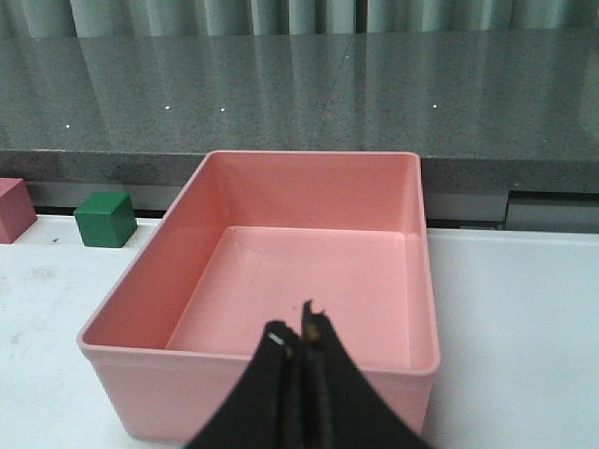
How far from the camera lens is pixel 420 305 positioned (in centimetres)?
41.4

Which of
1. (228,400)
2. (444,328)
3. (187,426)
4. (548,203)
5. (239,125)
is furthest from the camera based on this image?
(239,125)

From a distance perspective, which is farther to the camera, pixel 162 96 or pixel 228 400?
pixel 162 96

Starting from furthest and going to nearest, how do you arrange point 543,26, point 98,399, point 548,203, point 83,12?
point 83,12, point 543,26, point 548,203, point 98,399

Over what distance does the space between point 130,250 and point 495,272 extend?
41.4 centimetres

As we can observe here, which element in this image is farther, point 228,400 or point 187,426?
point 187,426

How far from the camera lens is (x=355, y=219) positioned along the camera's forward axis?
630mm

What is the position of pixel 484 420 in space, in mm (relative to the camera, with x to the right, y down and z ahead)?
(140, 149, 413)

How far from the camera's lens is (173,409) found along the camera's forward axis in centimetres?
37.8

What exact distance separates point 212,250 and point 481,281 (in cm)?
29.3

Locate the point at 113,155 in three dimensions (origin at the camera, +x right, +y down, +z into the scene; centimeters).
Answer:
(-22.8, -8.4, 64.9)

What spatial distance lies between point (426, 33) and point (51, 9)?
87.1cm

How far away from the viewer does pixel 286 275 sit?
569 millimetres

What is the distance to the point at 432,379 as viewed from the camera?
32.3 centimetres

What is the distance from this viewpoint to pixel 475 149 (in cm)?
60.9

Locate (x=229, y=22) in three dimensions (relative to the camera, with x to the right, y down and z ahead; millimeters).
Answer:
(-159, -459, 1198)

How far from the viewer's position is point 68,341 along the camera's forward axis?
0.51 m

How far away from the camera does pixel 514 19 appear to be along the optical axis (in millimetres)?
1124

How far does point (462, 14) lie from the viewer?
1126mm

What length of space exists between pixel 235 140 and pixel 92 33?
78.5cm

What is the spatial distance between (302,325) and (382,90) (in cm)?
74.7

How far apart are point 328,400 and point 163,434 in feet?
1.18

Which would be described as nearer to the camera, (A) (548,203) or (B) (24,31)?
(A) (548,203)
